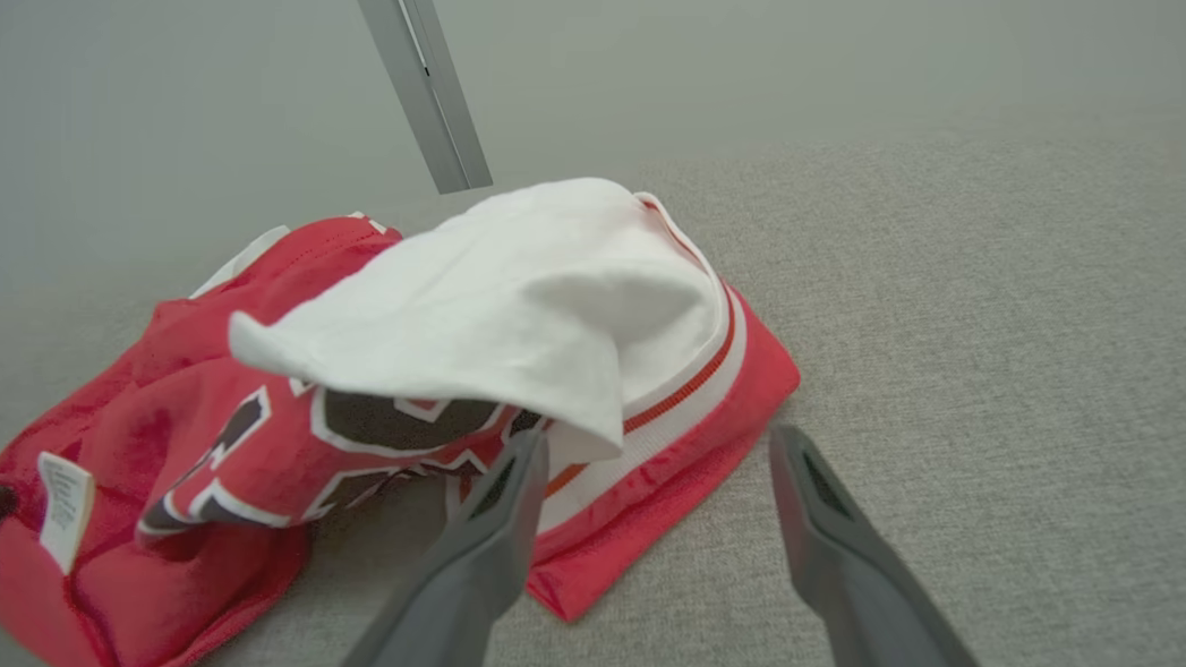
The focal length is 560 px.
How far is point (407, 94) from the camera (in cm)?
63.9
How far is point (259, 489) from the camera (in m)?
0.114
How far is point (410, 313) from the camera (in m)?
0.115
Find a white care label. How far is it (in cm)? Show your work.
Position in the image: (66, 478)
Edges: (65, 460), (69, 571)
Span in pixels = sqrt((69 - 65)**2 + (571 - 460)**2) = 111 px
Physical span ~ 3.4 cm
Distance from the camera = focal length * physical span / span in pixels = 560 * 3.4 / 111 = 17.2 cm
